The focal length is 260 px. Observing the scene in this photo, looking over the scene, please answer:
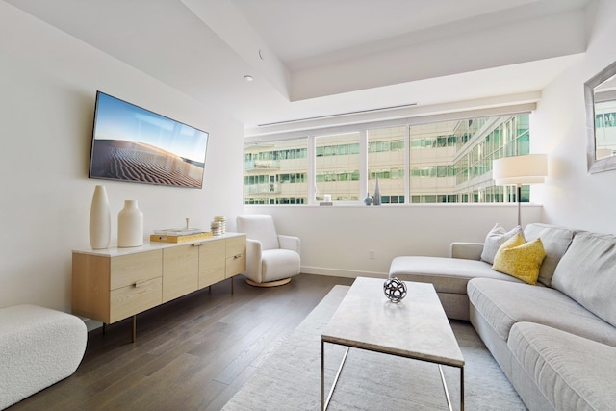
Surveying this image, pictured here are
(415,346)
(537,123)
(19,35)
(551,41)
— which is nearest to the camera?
(415,346)

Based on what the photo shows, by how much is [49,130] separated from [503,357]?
10.9 ft

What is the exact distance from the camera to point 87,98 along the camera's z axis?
2.06 meters

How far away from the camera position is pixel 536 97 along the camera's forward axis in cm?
301

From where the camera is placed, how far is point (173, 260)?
2225 mm

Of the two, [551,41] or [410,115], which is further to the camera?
[410,115]

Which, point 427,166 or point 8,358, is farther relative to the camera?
point 427,166

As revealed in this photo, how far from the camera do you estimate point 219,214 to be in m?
3.58

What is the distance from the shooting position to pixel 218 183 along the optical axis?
11.7 ft

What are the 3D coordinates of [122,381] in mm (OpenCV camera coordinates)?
(-1059, 1006, 1481)

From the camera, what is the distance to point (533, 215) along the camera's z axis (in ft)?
9.91

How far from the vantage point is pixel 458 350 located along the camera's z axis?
1.08 m

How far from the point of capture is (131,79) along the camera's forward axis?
239cm

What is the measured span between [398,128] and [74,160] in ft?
12.0

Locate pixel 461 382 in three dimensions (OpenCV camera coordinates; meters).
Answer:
(0.60, 0.69, 1.02)

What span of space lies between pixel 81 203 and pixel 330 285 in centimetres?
267

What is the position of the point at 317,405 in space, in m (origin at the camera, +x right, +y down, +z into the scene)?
(0.05, 1.00, 1.29)

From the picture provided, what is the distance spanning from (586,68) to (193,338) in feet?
12.8

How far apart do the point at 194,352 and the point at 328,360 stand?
919 millimetres

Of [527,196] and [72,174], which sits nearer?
[72,174]

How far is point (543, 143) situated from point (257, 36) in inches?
130

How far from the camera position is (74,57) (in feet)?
6.50

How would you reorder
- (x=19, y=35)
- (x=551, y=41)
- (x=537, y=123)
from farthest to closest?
(x=537, y=123) > (x=551, y=41) > (x=19, y=35)
